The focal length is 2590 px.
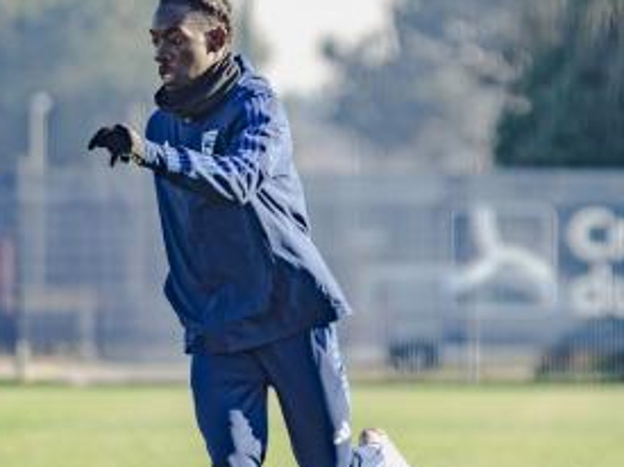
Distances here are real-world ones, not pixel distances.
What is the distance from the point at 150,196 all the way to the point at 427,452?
552 inches

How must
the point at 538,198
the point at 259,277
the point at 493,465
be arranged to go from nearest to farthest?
the point at 259,277
the point at 493,465
the point at 538,198

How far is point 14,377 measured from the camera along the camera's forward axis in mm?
31935

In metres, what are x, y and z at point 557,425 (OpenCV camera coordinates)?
(2.21, 1.73, 23.51)

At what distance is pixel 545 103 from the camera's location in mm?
39440

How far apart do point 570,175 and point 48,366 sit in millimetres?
7091

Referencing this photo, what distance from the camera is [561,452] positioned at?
19595 mm

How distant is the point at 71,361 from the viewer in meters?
32.7

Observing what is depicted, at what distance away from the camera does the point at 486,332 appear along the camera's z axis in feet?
106

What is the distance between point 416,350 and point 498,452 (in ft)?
42.6

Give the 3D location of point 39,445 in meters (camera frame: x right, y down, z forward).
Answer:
(-2.04, 1.59, 19.32)

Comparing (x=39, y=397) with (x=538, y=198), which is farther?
(x=538, y=198)

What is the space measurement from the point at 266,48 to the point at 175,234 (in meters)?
58.8

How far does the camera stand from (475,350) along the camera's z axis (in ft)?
106

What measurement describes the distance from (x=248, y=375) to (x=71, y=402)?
18.6 meters

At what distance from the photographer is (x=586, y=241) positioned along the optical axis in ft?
107

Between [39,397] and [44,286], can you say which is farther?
[44,286]

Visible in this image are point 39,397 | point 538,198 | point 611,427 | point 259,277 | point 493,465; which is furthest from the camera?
point 538,198

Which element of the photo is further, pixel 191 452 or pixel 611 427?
pixel 611 427

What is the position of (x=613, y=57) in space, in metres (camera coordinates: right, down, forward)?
(4.37, -2.55, 37.72)

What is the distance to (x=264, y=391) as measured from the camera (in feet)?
27.7

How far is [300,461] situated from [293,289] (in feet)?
1.96

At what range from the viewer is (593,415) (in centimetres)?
2523
